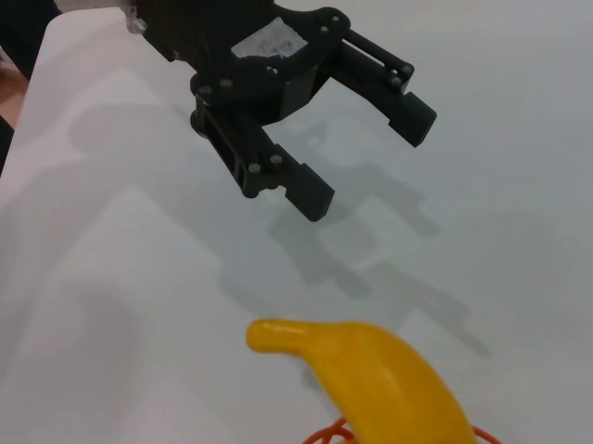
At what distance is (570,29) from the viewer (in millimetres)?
540

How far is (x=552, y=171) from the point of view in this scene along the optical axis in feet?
1.36

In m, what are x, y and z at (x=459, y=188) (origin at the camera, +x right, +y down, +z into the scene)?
(0.112, -0.025, 0.403)

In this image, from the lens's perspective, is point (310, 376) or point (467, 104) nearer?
point (310, 376)

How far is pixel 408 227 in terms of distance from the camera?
380mm

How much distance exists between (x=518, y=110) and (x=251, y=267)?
0.26 metres

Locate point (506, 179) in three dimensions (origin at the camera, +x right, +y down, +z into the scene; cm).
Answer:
(14.7, -3.1, 40.8)

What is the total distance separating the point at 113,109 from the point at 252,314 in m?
0.24

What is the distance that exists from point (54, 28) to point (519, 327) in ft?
1.65

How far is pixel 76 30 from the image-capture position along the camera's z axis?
552 mm

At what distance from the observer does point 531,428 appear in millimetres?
291

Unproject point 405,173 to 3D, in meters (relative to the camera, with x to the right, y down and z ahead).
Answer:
(0.076, -0.037, 0.414)

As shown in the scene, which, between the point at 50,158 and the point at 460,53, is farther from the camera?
the point at 460,53

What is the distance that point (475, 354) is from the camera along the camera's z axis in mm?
318

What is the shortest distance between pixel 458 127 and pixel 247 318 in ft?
0.77

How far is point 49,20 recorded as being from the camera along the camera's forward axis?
106.5cm

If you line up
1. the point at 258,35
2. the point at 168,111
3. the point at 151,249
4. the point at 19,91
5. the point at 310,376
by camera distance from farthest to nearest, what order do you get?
the point at 19,91 > the point at 168,111 > the point at 151,249 > the point at 310,376 > the point at 258,35

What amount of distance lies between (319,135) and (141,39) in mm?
219

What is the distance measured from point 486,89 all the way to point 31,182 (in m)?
0.37

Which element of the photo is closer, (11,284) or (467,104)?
(11,284)

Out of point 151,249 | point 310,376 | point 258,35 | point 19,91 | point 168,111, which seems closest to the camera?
point 258,35

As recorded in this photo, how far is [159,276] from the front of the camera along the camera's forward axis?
0.36m

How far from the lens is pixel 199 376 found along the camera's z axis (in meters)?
0.31
